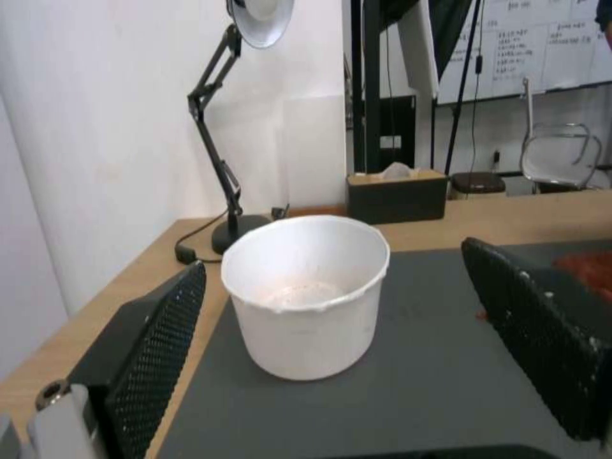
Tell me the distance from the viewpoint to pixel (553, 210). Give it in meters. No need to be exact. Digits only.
0.78
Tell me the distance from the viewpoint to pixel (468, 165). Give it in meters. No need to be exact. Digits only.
2.63
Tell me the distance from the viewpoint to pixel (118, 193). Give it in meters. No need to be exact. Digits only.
0.92
